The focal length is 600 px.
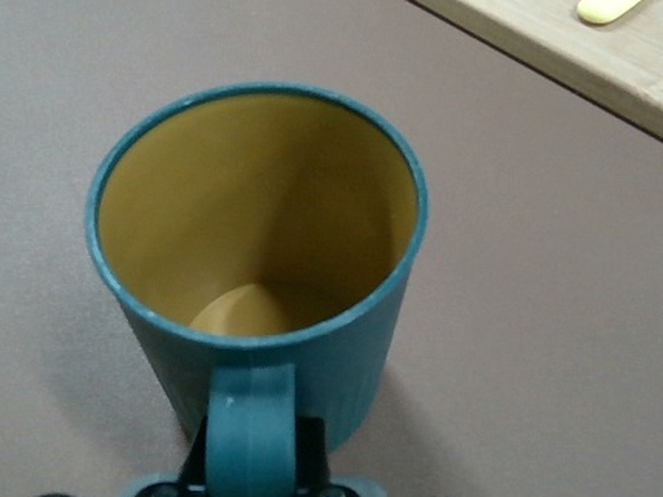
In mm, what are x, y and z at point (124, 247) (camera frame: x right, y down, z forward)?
(-55, 0, 156)

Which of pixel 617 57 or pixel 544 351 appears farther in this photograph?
pixel 617 57

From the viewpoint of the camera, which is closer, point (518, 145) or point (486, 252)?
point (486, 252)

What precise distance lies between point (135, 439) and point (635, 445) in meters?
0.171

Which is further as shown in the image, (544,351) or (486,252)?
(486,252)

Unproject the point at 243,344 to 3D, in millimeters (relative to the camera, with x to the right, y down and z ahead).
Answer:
(-18, 19, 119)

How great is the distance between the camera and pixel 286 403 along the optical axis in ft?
0.400

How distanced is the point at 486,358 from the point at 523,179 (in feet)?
0.323

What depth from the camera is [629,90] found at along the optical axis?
1.005 feet

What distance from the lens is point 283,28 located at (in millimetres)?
349

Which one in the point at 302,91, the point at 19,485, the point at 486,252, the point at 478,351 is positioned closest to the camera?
the point at 302,91

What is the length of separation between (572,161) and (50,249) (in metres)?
0.242

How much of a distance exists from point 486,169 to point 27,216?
21.0cm

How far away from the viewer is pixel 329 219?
196 mm

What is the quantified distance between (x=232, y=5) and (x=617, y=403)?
298 mm

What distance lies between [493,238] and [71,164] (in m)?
0.196

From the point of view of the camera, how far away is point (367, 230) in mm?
186

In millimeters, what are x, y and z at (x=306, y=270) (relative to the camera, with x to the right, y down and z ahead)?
(-9, 8, 224)

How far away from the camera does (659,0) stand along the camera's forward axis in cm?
35.3

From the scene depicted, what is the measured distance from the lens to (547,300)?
0.244 metres

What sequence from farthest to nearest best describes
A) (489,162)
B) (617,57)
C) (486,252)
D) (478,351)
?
(617,57) > (489,162) > (486,252) > (478,351)

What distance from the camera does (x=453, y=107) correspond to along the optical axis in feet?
1.026

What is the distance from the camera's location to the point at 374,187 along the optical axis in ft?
0.555
